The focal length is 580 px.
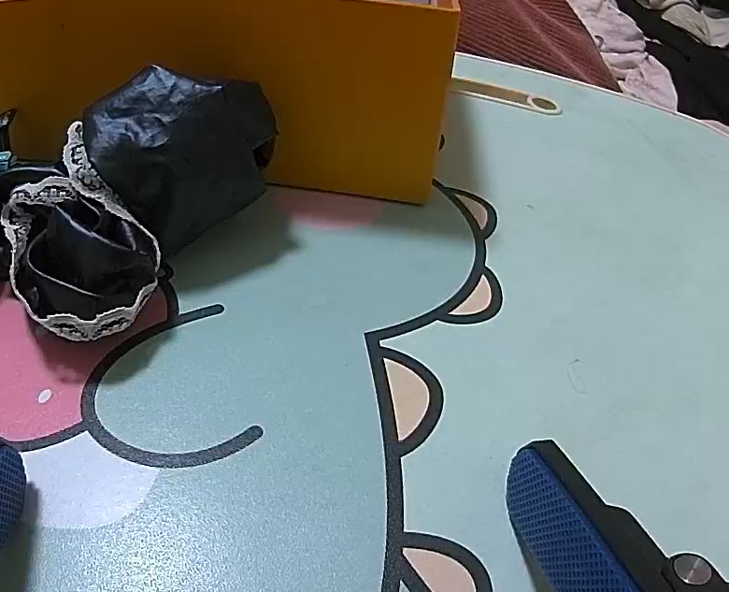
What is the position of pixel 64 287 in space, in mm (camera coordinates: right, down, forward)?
(-74, -2, 128)

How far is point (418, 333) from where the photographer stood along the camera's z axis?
157 millimetres

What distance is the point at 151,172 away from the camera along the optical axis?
142mm

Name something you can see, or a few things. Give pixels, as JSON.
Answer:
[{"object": "orange box", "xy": [360, 77]}]

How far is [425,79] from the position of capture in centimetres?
16.7

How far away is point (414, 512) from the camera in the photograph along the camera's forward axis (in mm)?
120

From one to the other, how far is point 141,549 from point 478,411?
0.086 m

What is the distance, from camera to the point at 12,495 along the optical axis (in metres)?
0.099

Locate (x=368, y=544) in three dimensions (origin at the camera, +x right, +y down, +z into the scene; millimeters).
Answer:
(3, 53, 114)

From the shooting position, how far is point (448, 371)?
14.8 cm

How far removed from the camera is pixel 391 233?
188 millimetres

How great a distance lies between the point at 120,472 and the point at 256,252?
8.2 cm

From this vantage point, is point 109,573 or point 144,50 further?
point 144,50

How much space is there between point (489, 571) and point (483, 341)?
65 mm

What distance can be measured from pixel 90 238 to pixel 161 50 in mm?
75

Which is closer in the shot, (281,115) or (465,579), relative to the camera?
(465,579)

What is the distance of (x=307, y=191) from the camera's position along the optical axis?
201 mm

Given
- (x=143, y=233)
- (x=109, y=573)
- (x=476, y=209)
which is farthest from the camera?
(x=476, y=209)
